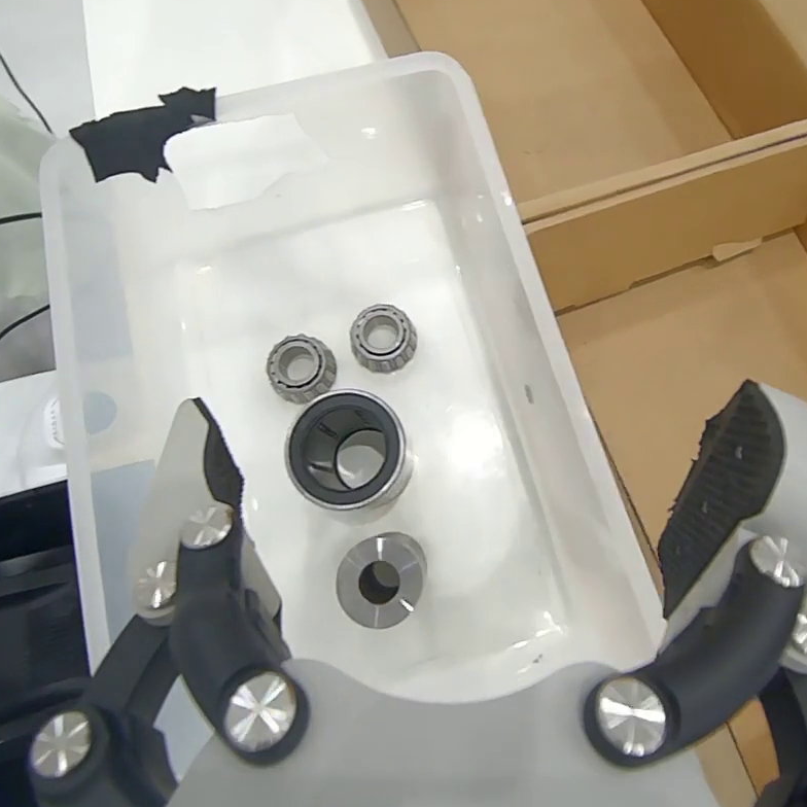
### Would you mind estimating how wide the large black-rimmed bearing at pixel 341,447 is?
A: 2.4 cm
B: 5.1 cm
B

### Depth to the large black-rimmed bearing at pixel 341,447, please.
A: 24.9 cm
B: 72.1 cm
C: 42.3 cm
A

